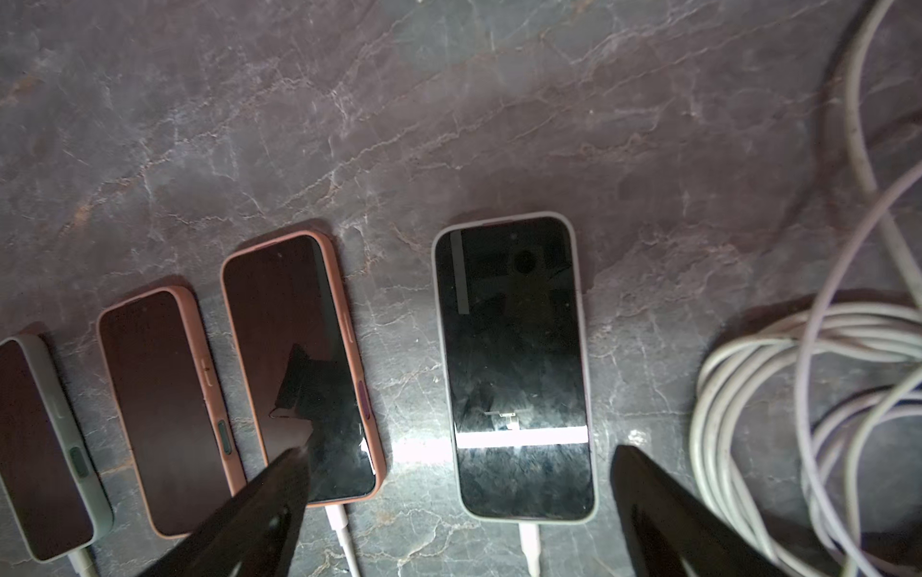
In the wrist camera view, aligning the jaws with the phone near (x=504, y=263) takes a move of 2.5 centimetres to the right and 2.0 centimetres up.
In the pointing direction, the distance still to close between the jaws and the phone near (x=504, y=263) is 9.6 centimetres.
